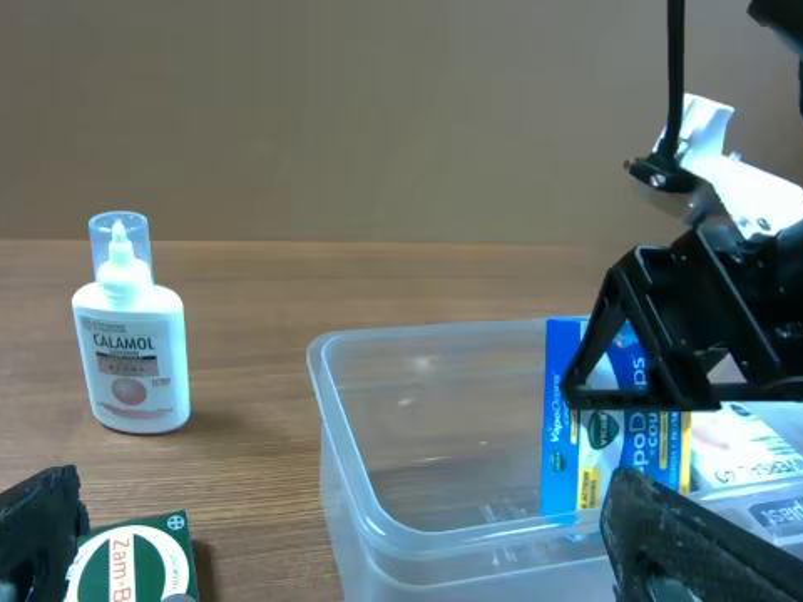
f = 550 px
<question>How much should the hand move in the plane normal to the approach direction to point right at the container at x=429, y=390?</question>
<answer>5.0 cm right; 12.0 cm down.</answer>
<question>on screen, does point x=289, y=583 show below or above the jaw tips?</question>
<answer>Below.</answer>
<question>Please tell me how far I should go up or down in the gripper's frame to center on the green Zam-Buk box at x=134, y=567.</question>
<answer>13.6 cm down.</answer>
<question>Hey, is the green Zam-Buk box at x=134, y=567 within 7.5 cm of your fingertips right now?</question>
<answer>Nope.</answer>
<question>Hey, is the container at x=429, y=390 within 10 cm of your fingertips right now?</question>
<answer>Nope.</answer>
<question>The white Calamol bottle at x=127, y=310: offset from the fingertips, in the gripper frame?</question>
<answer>11.8 cm left; 6.1 cm down; 19.1 cm forward.</answer>
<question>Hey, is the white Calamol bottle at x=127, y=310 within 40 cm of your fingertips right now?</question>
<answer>Yep.</answer>
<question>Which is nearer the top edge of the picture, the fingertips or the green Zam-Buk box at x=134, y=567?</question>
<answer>The fingertips.</answer>
